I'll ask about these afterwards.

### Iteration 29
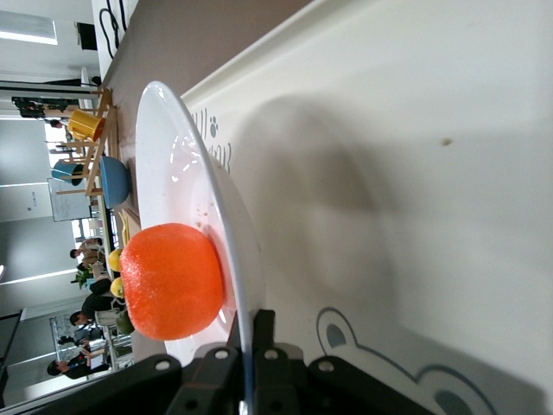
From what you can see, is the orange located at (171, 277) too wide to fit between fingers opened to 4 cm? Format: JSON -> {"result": true}

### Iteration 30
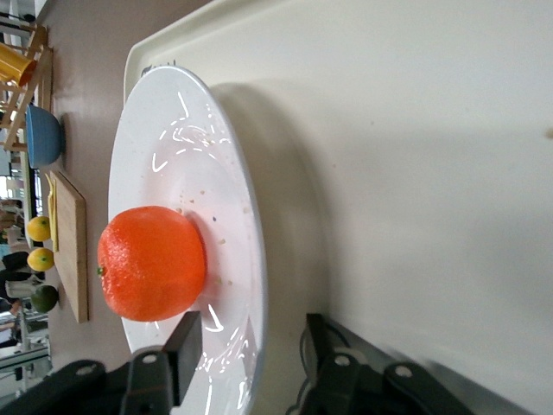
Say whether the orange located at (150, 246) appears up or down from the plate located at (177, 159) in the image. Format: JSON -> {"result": "down"}
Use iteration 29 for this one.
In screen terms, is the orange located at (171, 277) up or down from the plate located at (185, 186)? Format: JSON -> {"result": "down"}
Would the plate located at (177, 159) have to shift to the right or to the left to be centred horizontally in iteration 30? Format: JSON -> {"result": "right"}
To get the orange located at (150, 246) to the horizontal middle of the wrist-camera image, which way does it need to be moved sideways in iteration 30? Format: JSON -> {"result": "right"}
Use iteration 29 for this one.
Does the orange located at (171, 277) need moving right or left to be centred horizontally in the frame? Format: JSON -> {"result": "right"}
